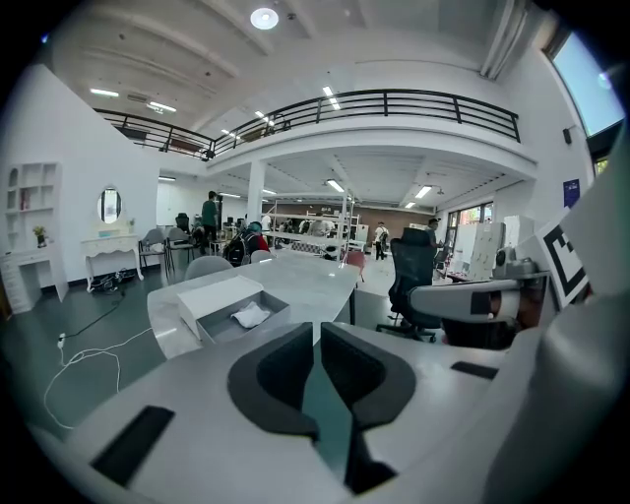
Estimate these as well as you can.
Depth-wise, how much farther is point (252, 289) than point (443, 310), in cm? 37
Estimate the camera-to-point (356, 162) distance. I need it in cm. 312
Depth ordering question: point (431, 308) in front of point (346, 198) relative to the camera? yes
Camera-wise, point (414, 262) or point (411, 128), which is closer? point (414, 262)
